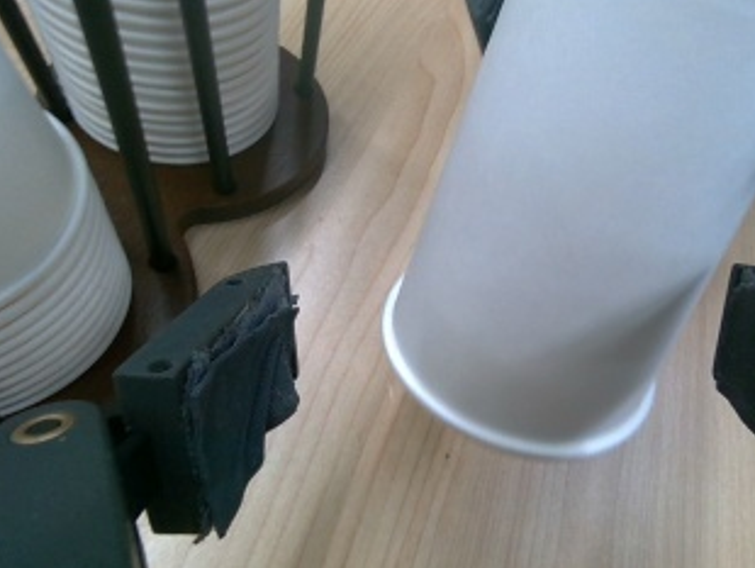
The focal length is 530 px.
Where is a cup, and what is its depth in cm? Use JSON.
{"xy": [641, 93], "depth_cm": 8.2}
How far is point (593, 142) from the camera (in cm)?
8.7
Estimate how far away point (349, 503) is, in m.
0.16
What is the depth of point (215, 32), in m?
0.16
